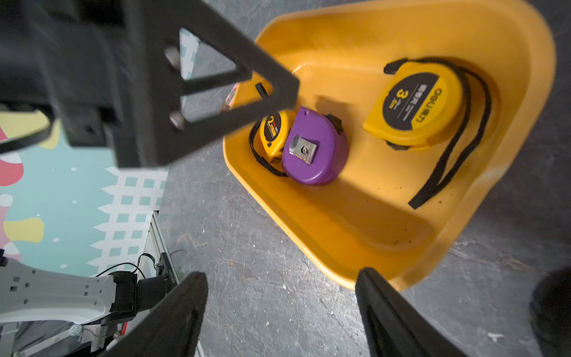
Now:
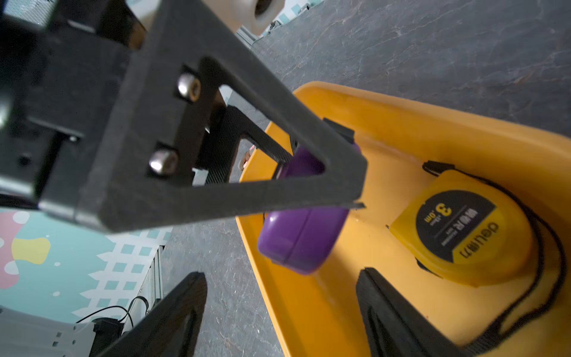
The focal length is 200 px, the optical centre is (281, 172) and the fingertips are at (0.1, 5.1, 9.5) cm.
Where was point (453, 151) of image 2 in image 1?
[404, 43]
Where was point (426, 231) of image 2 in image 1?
[391, 115]
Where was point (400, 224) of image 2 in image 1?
[371, 118]
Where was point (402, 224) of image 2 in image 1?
[372, 118]
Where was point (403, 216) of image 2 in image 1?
[373, 111]
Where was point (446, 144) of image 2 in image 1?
[398, 40]
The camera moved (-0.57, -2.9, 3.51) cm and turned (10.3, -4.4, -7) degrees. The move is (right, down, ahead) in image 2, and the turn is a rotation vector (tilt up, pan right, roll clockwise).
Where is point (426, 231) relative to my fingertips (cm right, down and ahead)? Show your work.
Same point in image 1: (391, 115)
Lens distortion: small, but non-square pixels can throw off triangulation
Estimated depth ≈ 12.7 cm
Right of the camera ≈ 9.3 cm
Down from the camera ≈ 3.5 cm
Offset = (right, down, depth) - fingertips = (9.3, 3.5, 12.7) - (0.1, 5.1, 9.5) = (9.2, -1.6, 3.2) cm
Between the fingers? no
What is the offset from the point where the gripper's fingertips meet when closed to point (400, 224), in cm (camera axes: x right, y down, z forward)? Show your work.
Same point in image 1: (371, 118)
Lens distortion: small, but non-square pixels can throw off triangulation
Estimated depth ≈ 14.0 cm
Right of the camera ≈ 8.4 cm
Down from the camera ≈ 3.4 cm
Offset = (right, down, depth) - fingertips = (8.4, 3.4, 14.0) - (0.1, 5.1, 9.5) = (8.3, -1.7, 4.5) cm
Between the fingers? no
